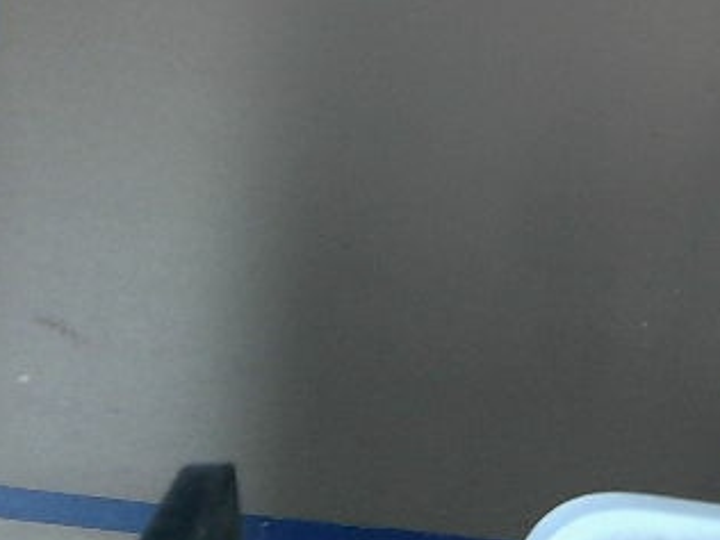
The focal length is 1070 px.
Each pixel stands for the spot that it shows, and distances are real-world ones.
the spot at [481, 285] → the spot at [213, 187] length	82 mm
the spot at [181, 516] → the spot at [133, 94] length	198 mm
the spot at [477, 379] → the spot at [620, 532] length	138 mm
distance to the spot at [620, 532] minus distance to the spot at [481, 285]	-133 mm
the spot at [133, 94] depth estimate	308 mm
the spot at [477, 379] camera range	314 mm
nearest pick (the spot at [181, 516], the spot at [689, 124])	The spot at [181, 516]
